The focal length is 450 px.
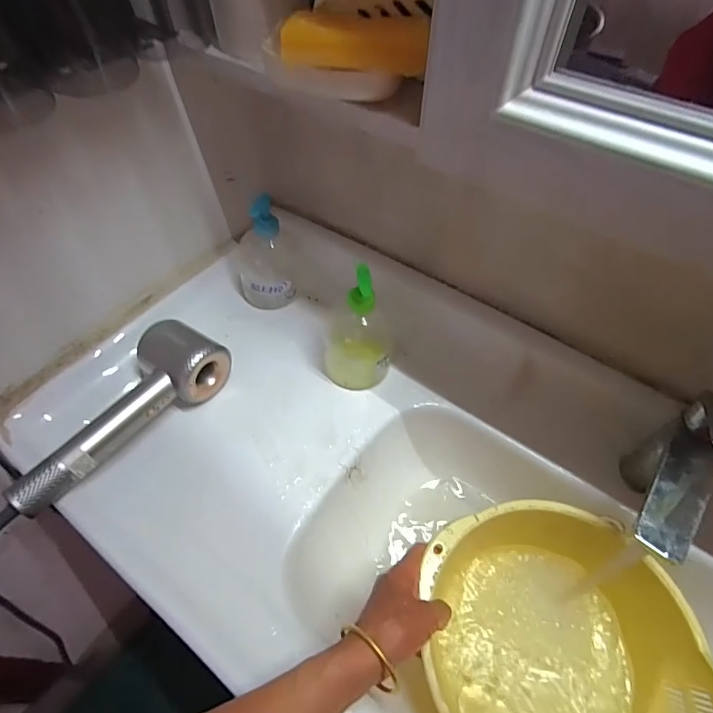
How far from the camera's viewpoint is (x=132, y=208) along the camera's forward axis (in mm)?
533

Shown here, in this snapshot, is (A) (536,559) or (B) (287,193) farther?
(B) (287,193)

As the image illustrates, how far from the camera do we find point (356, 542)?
0.531 metres

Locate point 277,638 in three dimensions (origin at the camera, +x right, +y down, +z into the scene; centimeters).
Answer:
(-7.3, 25.9, 41.2)

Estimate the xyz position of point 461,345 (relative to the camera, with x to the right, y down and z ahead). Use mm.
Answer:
(137, -14, 588)

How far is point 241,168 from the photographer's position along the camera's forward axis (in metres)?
0.670

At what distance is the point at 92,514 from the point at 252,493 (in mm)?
156

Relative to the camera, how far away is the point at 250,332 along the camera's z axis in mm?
627

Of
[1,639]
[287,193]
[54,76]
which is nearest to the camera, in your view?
[54,76]

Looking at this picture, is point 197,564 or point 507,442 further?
point 507,442

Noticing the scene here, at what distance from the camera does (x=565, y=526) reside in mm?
472

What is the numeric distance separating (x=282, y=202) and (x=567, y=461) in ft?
1.717

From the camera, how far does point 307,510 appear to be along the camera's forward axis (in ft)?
1.591

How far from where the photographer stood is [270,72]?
36.9 centimetres

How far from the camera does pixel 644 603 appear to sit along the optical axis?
0.429 metres

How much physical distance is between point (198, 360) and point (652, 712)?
1.838ft

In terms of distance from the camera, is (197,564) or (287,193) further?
(287,193)

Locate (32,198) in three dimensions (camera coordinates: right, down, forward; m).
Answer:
(-0.317, -0.154, 0.439)

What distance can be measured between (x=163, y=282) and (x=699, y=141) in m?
0.575

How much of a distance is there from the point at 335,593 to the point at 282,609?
74 mm

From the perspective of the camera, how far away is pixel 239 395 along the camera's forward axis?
1.858 feet

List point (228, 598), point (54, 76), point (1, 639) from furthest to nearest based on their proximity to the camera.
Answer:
point (1, 639) > point (228, 598) > point (54, 76)

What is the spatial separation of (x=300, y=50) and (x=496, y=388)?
1.379 ft
